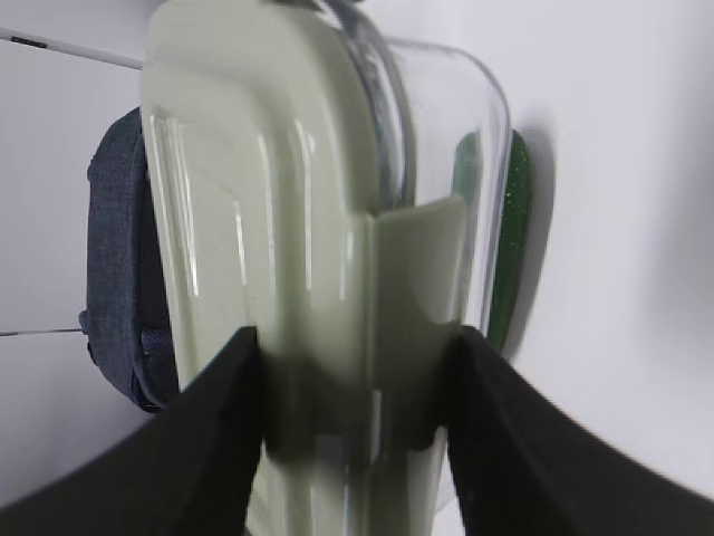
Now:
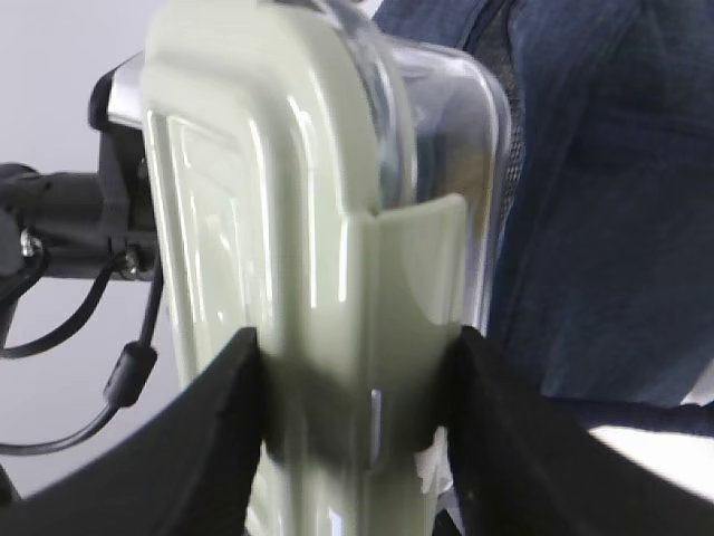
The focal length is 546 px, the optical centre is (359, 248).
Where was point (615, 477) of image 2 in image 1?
on the gripper
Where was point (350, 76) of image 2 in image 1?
moved
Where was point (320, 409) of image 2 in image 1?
moved
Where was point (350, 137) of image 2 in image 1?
moved
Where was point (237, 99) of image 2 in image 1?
moved
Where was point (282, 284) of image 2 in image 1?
moved
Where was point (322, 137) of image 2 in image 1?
moved
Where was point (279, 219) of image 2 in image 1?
moved
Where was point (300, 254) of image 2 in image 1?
moved
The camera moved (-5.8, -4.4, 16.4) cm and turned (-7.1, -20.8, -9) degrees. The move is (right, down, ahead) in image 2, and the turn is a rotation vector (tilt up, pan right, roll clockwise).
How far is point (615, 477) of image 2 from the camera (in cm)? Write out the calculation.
Same point in image 1: it moves with the camera, so can't triangulate
Estimated depth ≈ 6.7 cm
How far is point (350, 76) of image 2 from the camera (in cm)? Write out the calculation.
Same point in image 1: it moved, so can't triangulate
Estimated depth ≈ 8.6 cm
